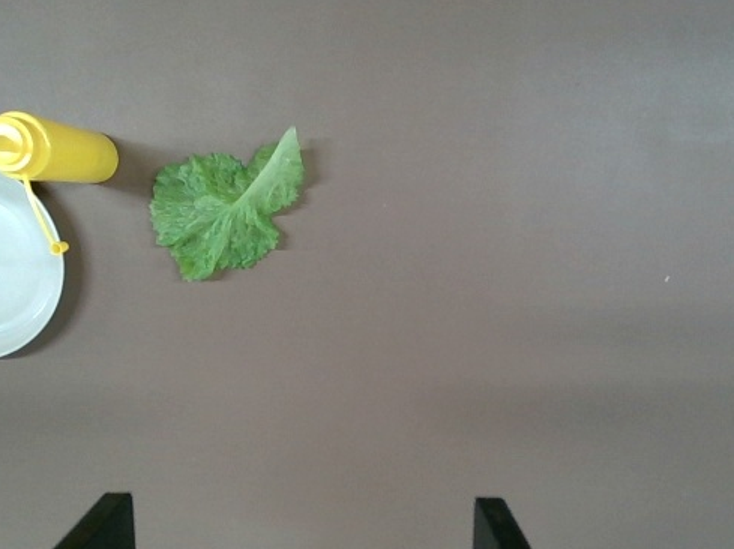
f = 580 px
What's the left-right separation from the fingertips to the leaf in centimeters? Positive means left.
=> 10.8
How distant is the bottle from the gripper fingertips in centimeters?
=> 36.1
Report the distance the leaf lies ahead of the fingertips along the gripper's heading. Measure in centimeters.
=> 38.7
